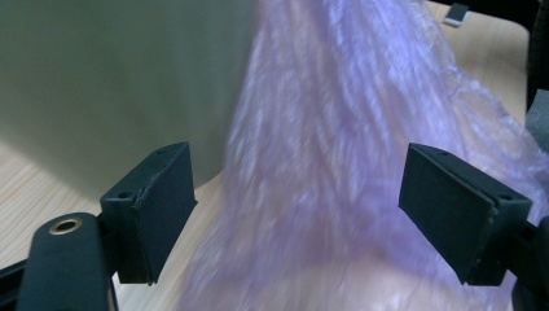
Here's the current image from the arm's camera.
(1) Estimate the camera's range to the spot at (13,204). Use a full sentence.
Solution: The spot at (13,204) is at a depth of 7.9 inches.
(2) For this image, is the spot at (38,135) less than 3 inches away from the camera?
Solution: no
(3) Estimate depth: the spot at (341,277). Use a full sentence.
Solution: The estimated depth of the spot at (341,277) from the camera is 6.6 inches.
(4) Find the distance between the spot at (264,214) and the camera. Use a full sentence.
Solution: Relative to the camera, the spot at (264,214) sits at a depth of 7.4 inches.
